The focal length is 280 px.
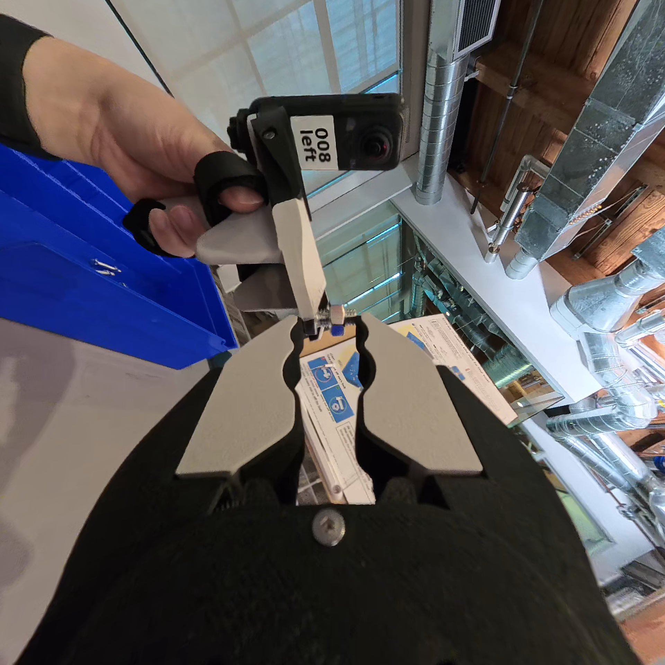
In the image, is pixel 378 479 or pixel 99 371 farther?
pixel 99 371

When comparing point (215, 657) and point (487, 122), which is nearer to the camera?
point (215, 657)

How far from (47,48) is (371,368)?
0.750ft

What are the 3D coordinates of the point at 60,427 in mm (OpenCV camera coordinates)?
(-248, 86, 254)

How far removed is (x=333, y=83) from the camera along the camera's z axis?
261.1 cm

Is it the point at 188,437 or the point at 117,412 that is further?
the point at 117,412

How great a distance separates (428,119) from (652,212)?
1908 millimetres

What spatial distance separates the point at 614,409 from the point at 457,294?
6.790 feet

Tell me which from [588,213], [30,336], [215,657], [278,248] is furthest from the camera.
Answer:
[588,213]

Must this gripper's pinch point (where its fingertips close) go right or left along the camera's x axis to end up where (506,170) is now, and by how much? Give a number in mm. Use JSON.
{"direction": "right", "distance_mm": 1917}

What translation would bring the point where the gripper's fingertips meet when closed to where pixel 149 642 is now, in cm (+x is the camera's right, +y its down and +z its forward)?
(-2.4, 4.9, -10.7)

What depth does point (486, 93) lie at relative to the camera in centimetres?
276.6

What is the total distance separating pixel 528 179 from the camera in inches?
98.51

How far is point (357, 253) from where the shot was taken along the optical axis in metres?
4.88

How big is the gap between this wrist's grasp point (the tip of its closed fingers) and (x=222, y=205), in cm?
8.2

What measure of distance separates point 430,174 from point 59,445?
11.772 ft

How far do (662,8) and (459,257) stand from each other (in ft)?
6.67

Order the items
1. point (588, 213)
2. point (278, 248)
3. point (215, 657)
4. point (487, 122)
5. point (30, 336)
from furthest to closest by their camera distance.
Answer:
point (487, 122)
point (588, 213)
point (30, 336)
point (278, 248)
point (215, 657)

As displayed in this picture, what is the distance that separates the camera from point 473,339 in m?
4.42

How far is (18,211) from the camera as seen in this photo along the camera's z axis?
33.0cm

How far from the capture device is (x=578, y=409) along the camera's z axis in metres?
2.75

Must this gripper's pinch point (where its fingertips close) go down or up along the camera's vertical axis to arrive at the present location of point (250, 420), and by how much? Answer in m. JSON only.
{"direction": "down", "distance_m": 0.030}

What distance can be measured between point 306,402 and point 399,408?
0.44 metres

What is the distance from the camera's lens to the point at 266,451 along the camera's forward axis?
68 mm

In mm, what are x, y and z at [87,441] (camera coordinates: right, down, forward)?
(-236, 105, 268)

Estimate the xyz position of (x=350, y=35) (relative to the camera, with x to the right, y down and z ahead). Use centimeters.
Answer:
(15.2, -252.9, 237.9)

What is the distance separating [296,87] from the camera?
8.208 ft
